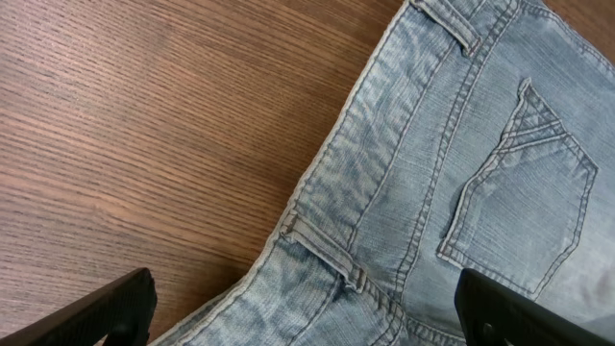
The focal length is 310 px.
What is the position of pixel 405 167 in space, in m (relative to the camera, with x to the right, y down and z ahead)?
(0.060, -0.004, 0.195)

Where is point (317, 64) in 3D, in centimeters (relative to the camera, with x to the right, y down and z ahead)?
(0.5, -6.0, 17.3)

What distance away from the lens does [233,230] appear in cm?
16.8

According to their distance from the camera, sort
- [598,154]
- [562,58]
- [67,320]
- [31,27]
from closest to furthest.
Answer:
[67,320], [31,27], [562,58], [598,154]

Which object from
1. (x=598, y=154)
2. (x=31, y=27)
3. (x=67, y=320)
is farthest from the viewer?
(x=598, y=154)

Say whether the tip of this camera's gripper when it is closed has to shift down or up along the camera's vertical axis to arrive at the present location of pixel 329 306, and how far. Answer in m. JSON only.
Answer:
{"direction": "down", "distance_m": 0.041}

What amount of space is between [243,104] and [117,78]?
0.194ft

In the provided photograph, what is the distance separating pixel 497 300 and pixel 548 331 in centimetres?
1.5

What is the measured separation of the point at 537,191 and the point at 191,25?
25.7 cm

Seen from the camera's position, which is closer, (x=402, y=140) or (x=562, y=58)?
(x=402, y=140)

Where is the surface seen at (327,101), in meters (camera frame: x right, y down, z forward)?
(0.011, -0.041, 0.176)

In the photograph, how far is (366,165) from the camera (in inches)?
7.33

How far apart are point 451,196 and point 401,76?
8.6 cm

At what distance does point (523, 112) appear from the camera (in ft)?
0.720

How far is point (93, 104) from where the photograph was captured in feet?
0.470

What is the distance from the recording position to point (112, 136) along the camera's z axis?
147 mm

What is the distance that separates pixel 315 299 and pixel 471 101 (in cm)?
16.0

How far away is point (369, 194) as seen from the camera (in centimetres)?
18.8

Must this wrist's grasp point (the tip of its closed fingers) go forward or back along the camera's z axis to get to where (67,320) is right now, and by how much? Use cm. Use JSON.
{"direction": "back", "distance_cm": 3.2}

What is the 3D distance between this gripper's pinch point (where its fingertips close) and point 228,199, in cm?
8.4

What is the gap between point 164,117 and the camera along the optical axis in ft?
0.501

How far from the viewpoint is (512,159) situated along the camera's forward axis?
22.1 cm

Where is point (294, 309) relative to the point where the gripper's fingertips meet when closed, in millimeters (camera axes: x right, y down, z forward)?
(-7, 40, 73)

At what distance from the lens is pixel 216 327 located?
160 mm

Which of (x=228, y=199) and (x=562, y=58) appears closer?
(x=228, y=199)

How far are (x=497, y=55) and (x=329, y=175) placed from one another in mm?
144

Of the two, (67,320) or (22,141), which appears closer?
(67,320)
